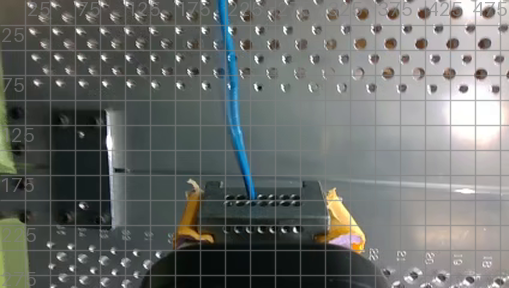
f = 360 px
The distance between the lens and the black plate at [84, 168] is 29.4 cm.
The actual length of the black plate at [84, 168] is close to 9.7 cm.
